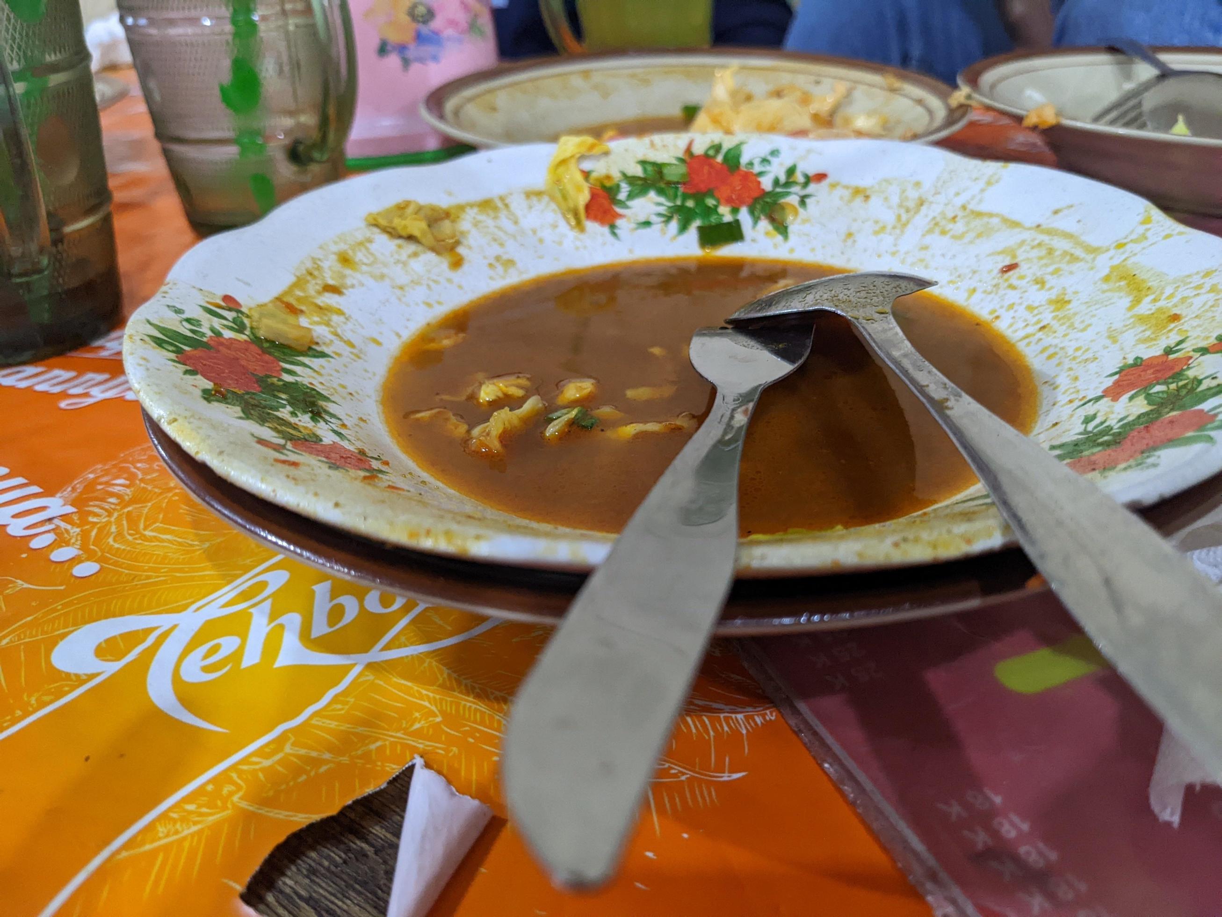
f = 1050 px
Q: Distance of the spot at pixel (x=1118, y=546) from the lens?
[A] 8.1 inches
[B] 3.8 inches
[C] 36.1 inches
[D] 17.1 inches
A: A
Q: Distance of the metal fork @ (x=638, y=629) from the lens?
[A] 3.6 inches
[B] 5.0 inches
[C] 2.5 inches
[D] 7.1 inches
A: D
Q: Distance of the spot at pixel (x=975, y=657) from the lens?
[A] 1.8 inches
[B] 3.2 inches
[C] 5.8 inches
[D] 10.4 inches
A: D
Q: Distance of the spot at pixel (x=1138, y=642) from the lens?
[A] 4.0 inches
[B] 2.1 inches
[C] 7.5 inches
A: C
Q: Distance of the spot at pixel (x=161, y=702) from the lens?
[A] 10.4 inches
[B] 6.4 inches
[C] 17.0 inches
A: A
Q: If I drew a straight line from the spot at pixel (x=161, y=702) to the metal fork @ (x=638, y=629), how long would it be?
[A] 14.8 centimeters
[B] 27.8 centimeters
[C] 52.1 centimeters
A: A
